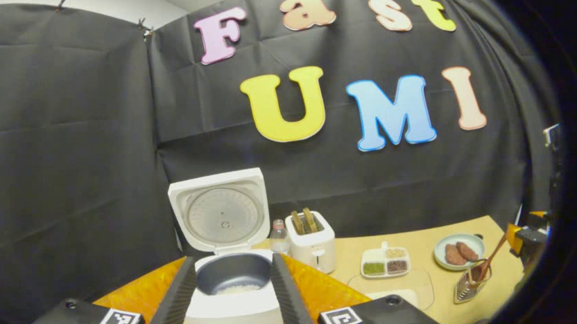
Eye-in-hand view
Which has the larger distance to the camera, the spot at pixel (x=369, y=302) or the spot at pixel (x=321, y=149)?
spot at pixel (x=321, y=149)
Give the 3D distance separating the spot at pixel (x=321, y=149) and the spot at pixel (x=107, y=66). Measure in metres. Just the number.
1.162
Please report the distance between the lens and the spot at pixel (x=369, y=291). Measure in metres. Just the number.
0.511
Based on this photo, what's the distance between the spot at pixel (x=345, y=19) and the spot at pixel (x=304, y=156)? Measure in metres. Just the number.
0.760
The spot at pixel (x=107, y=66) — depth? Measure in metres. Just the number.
0.746
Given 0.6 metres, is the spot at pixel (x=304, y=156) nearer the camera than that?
no
